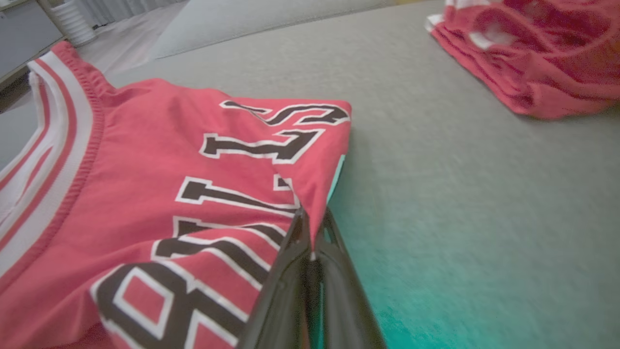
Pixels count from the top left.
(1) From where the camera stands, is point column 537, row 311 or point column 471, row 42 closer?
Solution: point column 537, row 311
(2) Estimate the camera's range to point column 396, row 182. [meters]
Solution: 0.125 m
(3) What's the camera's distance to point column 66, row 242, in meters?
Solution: 0.097 m
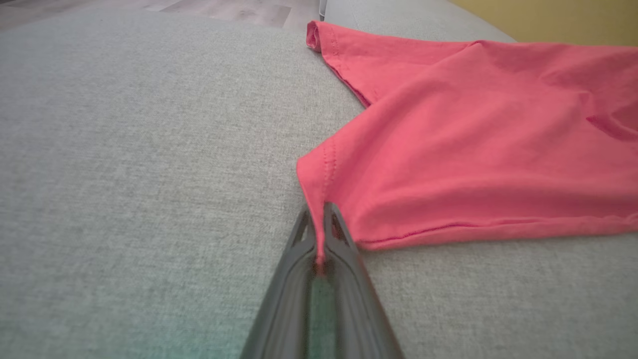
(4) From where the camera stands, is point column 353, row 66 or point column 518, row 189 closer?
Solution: point column 518, row 189
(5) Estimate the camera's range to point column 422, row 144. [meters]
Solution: 0.145 m
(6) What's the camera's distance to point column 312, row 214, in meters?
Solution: 0.096 m
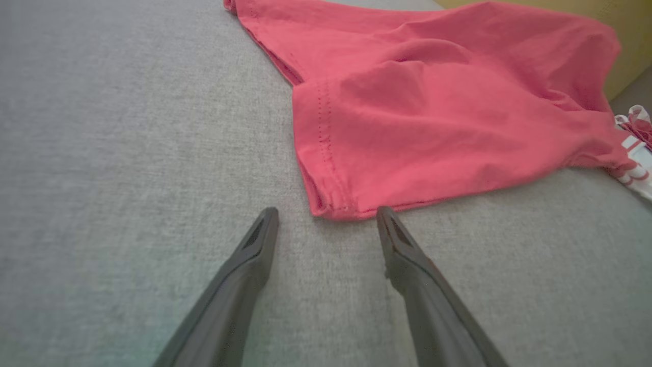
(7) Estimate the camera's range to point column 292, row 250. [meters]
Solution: 0.097 m
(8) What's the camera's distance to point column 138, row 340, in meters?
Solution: 0.071 m
